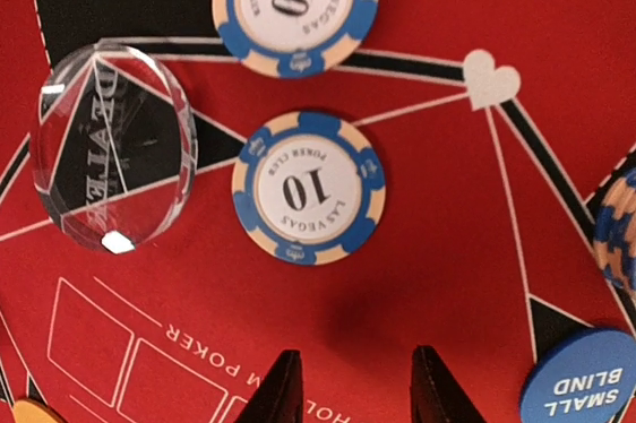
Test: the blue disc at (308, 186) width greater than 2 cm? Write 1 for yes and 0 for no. 1
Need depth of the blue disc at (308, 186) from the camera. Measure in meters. Approximately 0.099 m.
